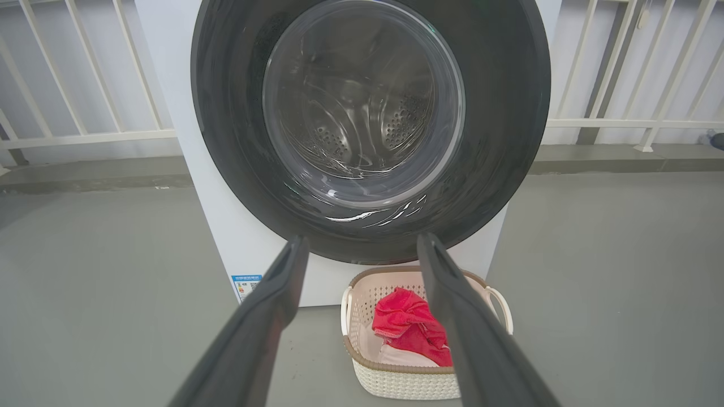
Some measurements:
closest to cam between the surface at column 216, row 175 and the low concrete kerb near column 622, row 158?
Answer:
The surface at column 216, row 175.
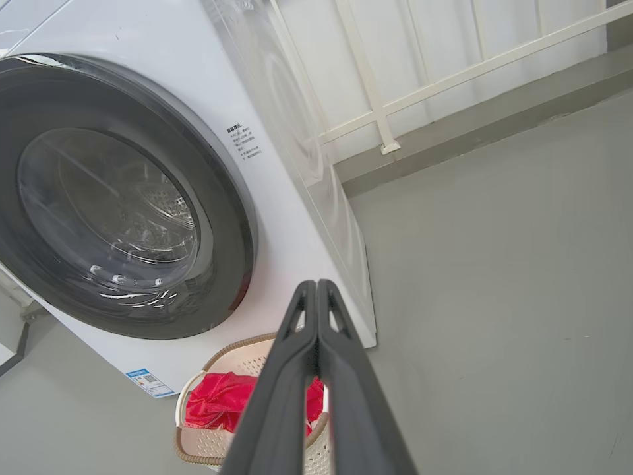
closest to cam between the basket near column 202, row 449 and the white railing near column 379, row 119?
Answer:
The basket.
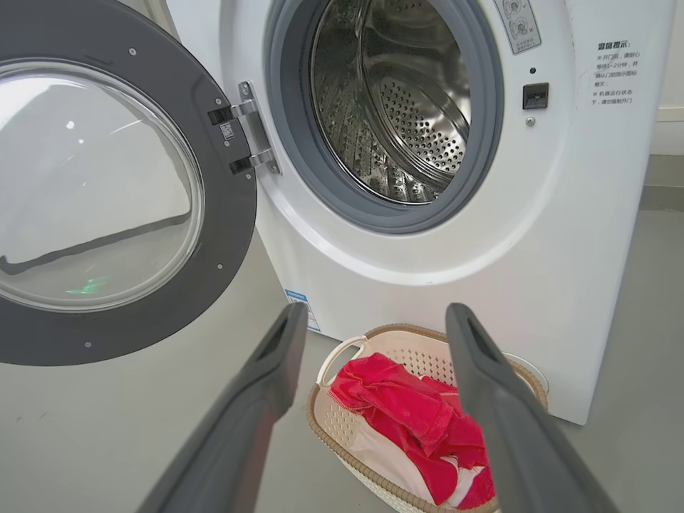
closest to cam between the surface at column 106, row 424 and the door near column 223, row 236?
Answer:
The door near column 223, row 236.
